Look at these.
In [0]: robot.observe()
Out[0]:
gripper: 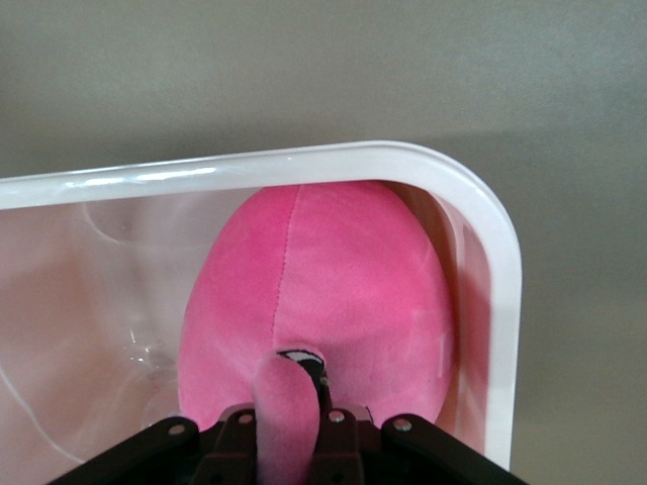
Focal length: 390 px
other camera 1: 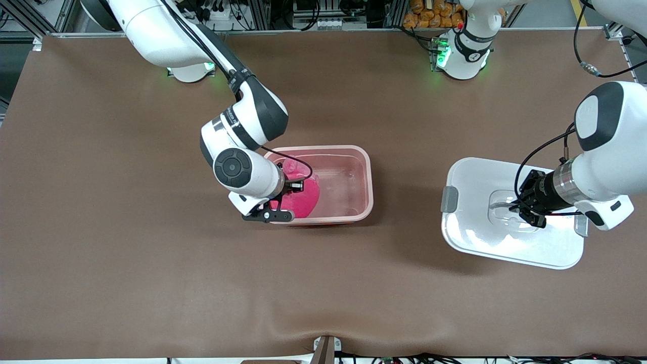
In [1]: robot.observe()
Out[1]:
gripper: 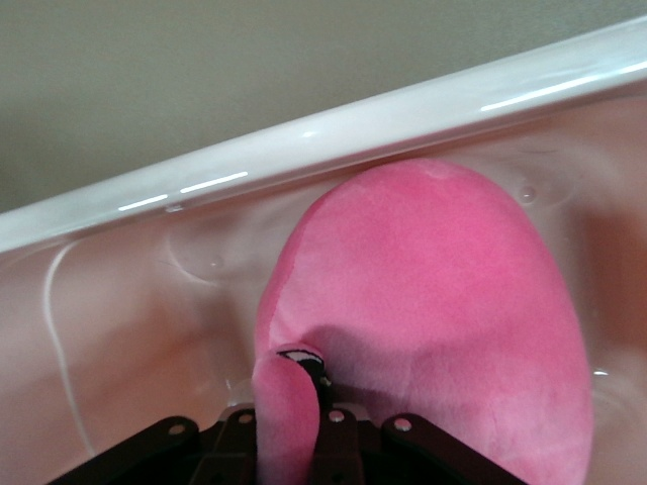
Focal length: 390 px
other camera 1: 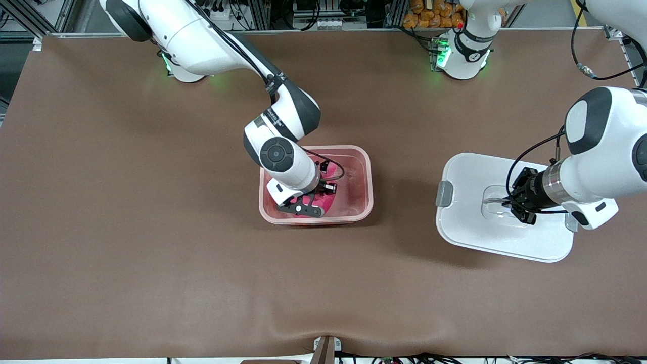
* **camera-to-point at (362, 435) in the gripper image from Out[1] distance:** 11.3 centimetres.
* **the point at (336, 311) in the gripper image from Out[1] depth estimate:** 14.7 centimetres.
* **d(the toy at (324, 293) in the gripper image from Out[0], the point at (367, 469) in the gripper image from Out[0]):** 7.2 centimetres.
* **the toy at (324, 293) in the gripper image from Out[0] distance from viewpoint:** 16.5 centimetres.
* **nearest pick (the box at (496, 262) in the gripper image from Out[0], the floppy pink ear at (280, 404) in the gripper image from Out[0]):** The floppy pink ear.
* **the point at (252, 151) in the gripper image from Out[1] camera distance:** 10.3 centimetres.
